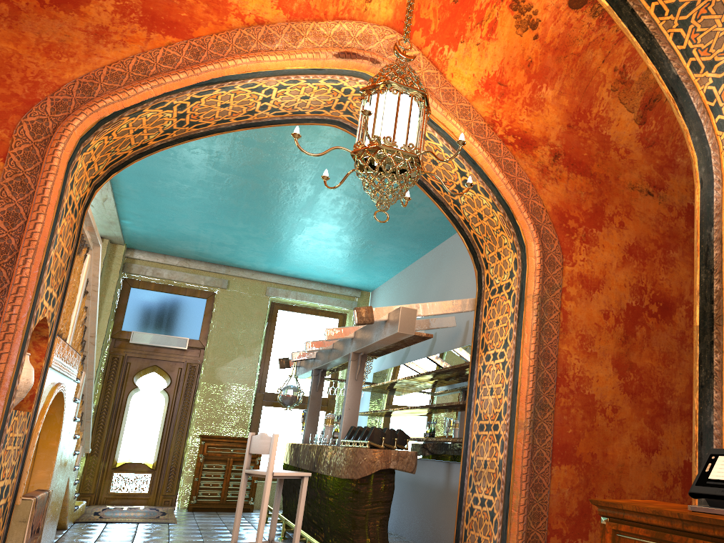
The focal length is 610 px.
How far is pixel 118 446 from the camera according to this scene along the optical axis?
38.3 ft

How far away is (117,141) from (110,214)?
5338 millimetres

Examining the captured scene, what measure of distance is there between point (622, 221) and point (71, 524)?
800cm

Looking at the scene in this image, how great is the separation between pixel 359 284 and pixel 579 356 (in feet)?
25.0

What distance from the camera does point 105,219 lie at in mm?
10630

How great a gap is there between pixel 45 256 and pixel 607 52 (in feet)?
15.9

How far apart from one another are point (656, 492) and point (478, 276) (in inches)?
114

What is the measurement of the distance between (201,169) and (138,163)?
0.74 meters

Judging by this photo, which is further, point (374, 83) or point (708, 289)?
point (374, 83)

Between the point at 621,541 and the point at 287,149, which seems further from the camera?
the point at 287,149

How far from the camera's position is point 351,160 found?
289 inches

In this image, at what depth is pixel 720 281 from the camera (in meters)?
3.17

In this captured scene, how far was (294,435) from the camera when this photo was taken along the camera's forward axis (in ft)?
40.3

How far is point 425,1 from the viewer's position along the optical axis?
210 inches

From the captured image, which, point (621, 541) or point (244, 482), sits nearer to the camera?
point (621, 541)

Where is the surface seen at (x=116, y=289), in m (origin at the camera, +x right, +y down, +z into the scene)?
(-4.13, 0.36, 11.88)

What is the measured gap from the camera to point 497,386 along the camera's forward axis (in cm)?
561

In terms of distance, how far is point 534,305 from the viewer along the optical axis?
529cm

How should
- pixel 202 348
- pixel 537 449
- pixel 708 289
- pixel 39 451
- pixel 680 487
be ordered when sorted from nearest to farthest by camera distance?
pixel 708 289, pixel 537 449, pixel 680 487, pixel 39 451, pixel 202 348

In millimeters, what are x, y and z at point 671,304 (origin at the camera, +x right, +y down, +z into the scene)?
(3194, 319, 5840)

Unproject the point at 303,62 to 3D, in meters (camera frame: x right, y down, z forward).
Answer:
(-0.46, -1.66, 5.26)

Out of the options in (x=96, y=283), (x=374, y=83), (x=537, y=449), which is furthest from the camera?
(x=96, y=283)

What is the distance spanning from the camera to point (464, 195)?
6.10 metres
